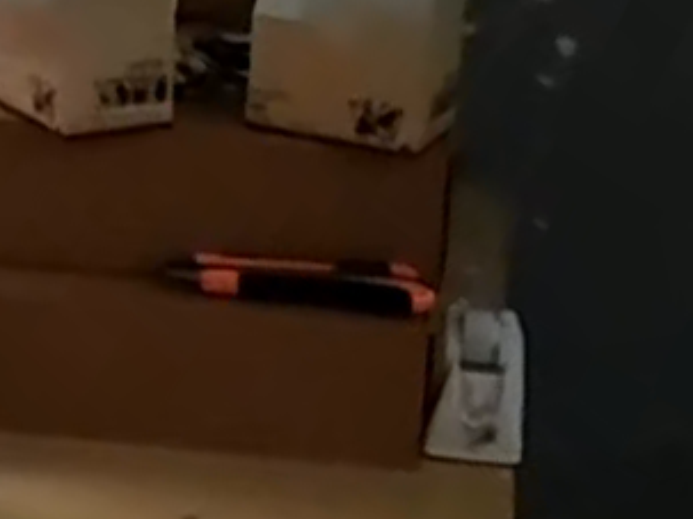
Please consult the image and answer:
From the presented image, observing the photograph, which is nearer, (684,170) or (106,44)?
(106,44)

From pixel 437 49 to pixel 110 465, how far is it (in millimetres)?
283

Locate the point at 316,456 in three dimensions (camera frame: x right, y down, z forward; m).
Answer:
(-0.016, 0.107, 0.789)

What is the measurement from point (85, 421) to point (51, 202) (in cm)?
13.8

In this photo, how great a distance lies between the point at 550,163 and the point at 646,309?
0.249m

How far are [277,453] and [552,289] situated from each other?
30.31 inches

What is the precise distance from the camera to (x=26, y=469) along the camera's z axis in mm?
769

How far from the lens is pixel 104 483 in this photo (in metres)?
0.749

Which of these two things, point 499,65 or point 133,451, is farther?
point 499,65

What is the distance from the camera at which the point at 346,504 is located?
29.22 inches

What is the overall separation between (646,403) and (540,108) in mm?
412

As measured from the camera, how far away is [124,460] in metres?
0.760

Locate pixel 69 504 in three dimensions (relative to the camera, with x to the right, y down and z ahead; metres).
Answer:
(-0.140, 0.124, 0.737)

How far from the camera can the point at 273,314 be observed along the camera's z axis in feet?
2.524

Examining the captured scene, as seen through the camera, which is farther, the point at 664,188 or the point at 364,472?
the point at 664,188

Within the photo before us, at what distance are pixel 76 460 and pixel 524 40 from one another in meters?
0.719

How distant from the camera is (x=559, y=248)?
1.458m

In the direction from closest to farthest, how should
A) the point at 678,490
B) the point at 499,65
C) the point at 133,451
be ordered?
the point at 133,451
the point at 499,65
the point at 678,490

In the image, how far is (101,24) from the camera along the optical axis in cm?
78.2

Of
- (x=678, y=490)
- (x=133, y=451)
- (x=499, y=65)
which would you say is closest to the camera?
(x=133, y=451)

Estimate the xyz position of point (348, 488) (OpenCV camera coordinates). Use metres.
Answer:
(0.001, 0.120, 0.761)

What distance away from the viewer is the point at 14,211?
2.730 feet

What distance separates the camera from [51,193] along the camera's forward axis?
826 mm
